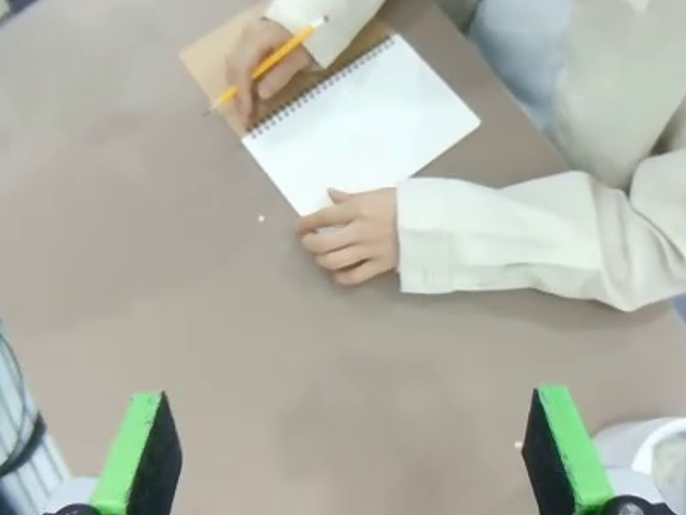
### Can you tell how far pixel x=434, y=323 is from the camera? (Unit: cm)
Maybe 57.5 cm.

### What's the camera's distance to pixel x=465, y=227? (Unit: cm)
52.9 cm.

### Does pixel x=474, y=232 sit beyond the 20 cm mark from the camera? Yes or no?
Yes

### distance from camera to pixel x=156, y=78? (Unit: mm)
I'd estimate 662 mm.

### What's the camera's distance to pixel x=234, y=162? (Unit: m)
0.629 m.

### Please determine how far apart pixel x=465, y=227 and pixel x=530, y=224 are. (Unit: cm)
approx 5.8 cm

